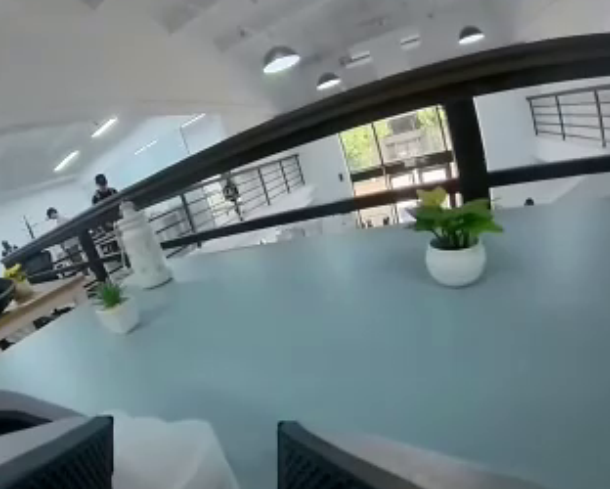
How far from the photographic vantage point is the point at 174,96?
4.04 m

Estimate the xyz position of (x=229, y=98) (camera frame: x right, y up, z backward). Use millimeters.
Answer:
(-1237, 2741, -5187)

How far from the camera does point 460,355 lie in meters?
0.23

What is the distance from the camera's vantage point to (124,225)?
54.0 cm

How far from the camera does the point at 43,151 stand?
428.4 centimetres

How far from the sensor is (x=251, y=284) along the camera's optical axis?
18.24 inches

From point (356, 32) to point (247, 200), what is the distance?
385.9 cm

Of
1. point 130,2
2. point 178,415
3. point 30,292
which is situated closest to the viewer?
point 178,415

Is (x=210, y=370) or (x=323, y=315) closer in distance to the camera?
(x=210, y=370)

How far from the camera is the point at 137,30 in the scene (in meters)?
3.38

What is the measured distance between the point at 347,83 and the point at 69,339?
6732mm

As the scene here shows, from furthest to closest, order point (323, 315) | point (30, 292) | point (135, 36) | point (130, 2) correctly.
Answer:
1. point (135, 36)
2. point (130, 2)
3. point (30, 292)
4. point (323, 315)

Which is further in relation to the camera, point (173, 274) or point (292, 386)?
point (173, 274)

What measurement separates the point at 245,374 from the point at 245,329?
0.274ft

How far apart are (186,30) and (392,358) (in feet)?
18.03

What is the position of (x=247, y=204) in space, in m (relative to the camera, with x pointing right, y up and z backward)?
(-1.074, 0.786, -5.667)

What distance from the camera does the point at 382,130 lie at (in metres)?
6.61

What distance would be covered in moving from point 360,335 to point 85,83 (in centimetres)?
409.8

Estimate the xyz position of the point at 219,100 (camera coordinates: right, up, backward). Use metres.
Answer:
(-1.359, 2.606, -4.944)

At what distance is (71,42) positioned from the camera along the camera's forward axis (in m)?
2.49

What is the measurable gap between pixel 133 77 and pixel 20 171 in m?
3.32

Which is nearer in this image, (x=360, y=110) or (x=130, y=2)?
(x=360, y=110)

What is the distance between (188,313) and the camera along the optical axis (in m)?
0.40
